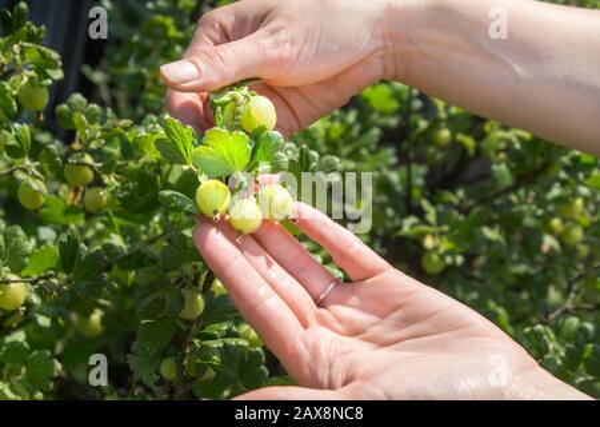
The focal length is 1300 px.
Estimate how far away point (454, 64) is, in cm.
78.2
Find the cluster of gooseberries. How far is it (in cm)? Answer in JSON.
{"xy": [246, 200], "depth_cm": 61.8}
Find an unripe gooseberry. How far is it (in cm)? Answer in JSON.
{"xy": [212, 198], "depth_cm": 60.8}
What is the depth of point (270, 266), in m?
0.634
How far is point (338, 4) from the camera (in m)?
0.745
